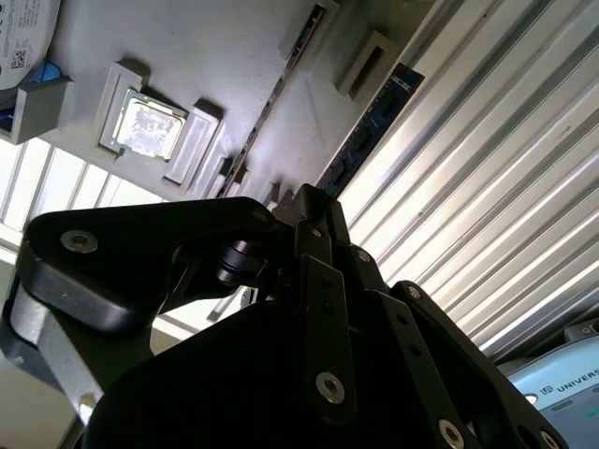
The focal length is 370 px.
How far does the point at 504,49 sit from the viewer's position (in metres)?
0.209

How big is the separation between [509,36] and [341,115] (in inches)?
4.02

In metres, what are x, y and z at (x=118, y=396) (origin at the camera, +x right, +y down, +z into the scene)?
(-0.027, 0.026, 0.056)

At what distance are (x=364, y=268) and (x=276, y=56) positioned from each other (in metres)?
0.147

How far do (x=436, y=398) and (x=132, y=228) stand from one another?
0.072m

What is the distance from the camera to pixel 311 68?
21.1 cm

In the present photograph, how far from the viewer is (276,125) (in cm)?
22.8

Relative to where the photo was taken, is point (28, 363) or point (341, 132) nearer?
point (28, 363)

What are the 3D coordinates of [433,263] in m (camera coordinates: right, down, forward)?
(0.104, 0.030, 0.284)

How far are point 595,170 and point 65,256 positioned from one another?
0.990 ft

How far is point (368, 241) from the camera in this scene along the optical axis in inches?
10.81

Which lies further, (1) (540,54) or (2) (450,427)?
(1) (540,54)

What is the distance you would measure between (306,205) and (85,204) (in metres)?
0.202

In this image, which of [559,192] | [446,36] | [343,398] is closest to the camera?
[343,398]

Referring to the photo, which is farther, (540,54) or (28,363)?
(540,54)

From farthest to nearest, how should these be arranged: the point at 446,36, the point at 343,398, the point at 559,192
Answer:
the point at 559,192 → the point at 446,36 → the point at 343,398

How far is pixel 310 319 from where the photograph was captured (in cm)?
7.6

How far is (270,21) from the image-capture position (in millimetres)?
199

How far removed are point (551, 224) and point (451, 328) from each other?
21.5 cm

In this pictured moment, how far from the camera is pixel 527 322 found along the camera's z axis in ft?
1.029

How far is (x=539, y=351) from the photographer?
1.089 ft

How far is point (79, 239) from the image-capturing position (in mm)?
74

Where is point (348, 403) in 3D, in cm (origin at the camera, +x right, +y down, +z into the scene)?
(0.8, 3.0, 6.2)
